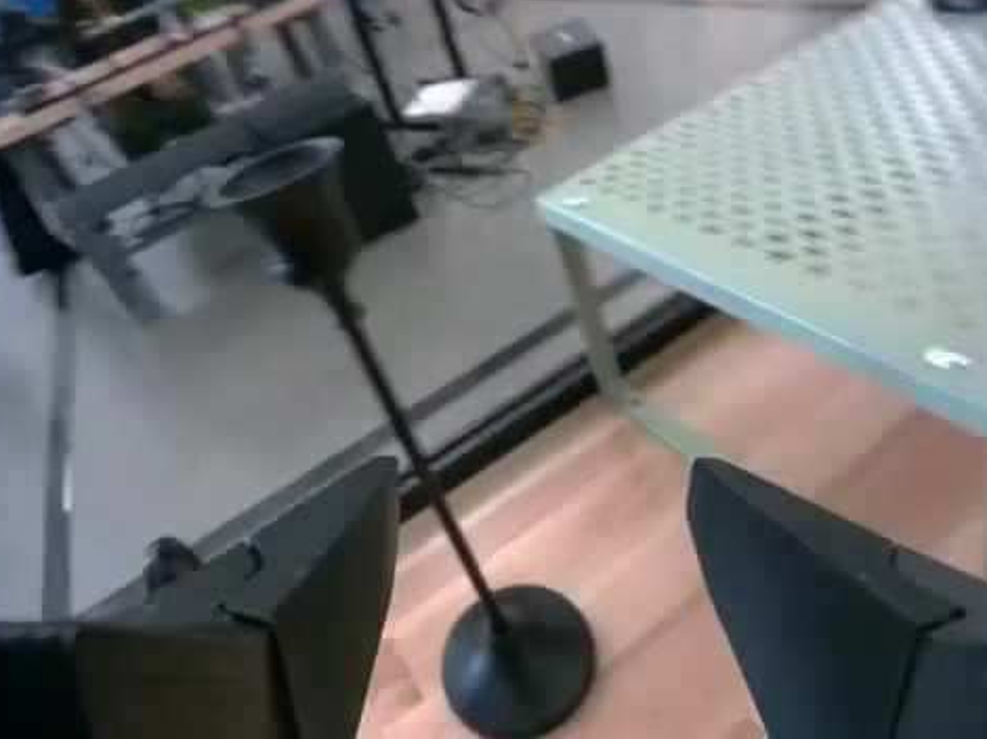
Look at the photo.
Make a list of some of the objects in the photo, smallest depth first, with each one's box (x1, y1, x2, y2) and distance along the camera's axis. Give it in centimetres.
- black object: [220, 141, 596, 737], 28.8 cm
- black object: [55, 76, 418, 241], 255.5 cm
- black object: [531, 19, 609, 103], 307.2 cm

